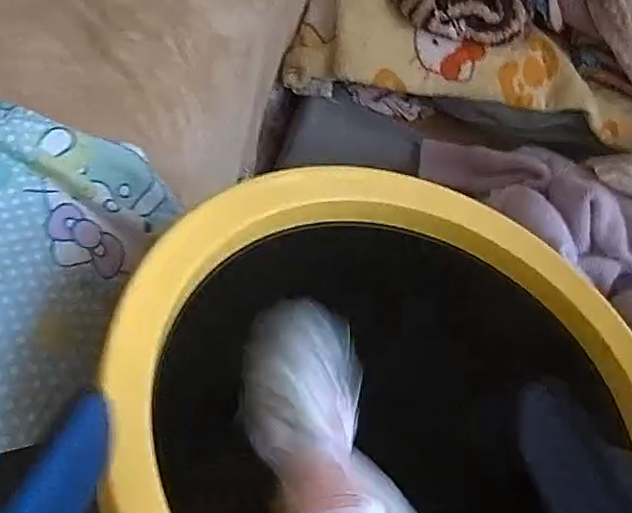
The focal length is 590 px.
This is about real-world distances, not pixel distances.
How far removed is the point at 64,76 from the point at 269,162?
1.614 feet

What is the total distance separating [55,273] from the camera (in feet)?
0.770

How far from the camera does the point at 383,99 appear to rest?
79.5 cm

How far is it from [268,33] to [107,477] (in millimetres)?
515

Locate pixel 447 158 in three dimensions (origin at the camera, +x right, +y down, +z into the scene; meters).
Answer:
(0.173, -0.128, 0.762)

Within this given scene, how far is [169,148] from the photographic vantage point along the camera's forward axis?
1.150ft

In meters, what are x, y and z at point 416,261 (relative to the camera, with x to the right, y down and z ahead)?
(0.054, 0.003, 0.317)

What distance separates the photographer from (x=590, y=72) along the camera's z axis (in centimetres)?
75.3

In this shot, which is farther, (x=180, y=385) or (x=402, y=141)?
(x=402, y=141)

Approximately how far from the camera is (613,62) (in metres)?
0.734

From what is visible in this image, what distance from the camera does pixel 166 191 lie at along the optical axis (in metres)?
0.332

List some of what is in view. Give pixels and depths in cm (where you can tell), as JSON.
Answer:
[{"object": "white trash bags", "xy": [359, 498]}, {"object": "bed", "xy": [81, 17], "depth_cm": 38.2}]

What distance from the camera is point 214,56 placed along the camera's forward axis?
44.1 centimetres

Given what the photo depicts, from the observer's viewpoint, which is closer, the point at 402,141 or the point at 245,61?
the point at 245,61

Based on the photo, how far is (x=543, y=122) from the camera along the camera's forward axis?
2.539ft

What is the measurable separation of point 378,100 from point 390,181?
20.65 inches

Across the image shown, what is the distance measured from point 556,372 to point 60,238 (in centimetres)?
26.5
